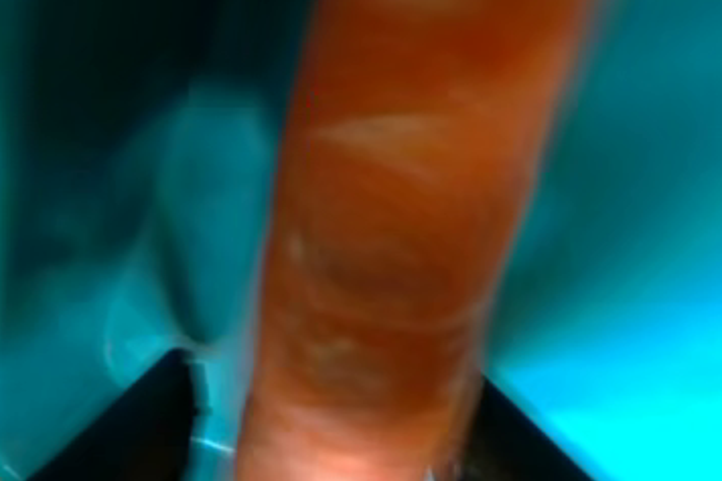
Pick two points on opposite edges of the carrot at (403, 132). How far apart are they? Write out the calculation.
True size ≈ 2.5 cm
Edge pixels: (293, 98), (535, 173)
Size in the image = √((535 - 293)² + (173 - 98)²) = 253 px
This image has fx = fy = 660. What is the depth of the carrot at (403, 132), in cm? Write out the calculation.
Depth = focal length · true size / size in the image = 660 · 2.5 / 253 = 6.5 cm
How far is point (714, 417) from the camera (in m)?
0.094
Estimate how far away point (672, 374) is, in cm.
8.8
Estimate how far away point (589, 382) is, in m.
0.092
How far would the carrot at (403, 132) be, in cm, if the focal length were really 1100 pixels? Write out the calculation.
Depth = focal length · true size / size in the image = 1100 · 2.5 / 253 = 10.9 cm
